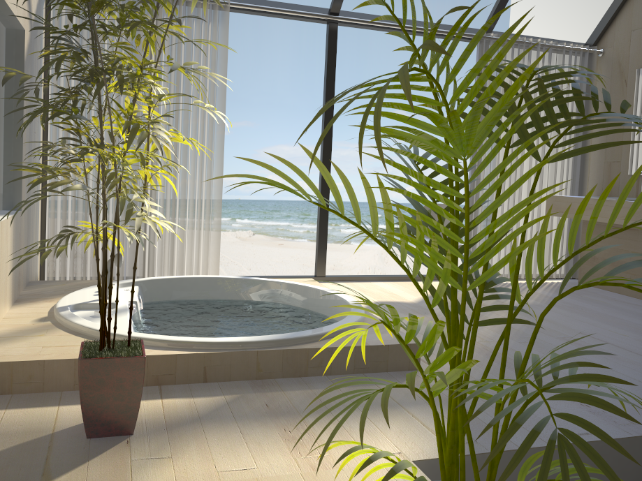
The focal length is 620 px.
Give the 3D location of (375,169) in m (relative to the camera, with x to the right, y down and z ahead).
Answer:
(1.37, -1.77, 15.46)

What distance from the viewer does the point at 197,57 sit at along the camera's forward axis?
4.37 m

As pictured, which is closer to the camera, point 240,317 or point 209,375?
point 209,375

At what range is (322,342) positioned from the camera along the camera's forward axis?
109 inches

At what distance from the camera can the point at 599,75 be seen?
1354 millimetres

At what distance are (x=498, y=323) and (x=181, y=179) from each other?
3475 mm

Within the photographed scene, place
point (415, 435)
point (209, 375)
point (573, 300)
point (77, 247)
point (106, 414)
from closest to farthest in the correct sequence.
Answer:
point (106, 414)
point (415, 435)
point (209, 375)
point (77, 247)
point (573, 300)

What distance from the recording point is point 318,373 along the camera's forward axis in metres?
2.69

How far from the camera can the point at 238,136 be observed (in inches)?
585

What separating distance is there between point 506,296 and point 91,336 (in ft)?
6.30

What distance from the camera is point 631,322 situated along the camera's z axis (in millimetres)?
4053

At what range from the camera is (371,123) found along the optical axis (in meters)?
15.3

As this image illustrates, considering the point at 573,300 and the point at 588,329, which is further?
the point at 573,300

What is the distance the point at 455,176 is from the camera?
0.90 metres

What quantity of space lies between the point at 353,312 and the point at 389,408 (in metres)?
1.14

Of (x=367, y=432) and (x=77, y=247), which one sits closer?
(x=367, y=432)

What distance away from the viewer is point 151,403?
7.52 feet

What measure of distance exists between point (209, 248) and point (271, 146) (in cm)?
1073

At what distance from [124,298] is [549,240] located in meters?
3.74

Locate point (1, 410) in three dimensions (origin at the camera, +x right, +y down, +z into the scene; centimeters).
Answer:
(-111, 59, 217)

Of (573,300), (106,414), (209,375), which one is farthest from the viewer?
(573,300)

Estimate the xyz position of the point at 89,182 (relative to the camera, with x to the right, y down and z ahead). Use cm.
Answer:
(-159, -40, 422)

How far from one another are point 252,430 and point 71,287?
2.01 meters
